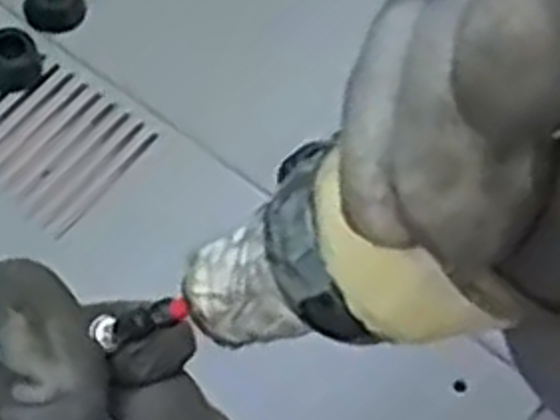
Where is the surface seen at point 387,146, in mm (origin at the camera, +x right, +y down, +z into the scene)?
(16, -9, 183)

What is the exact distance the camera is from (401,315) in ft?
0.69

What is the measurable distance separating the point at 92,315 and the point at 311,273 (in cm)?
8.9

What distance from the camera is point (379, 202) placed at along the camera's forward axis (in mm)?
184

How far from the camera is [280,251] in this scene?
219 millimetres

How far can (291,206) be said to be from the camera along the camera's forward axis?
8.68 inches

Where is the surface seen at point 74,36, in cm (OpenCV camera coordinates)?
(-8.0, -6.9, 46.0)

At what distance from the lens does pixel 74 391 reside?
0.902 ft

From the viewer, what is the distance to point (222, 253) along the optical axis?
243 millimetres

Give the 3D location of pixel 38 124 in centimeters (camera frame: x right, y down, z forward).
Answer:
(-9.2, -3.4, 44.3)

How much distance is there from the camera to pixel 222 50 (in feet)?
1.54

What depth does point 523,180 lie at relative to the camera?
0.569 feet

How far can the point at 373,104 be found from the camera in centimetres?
18.6
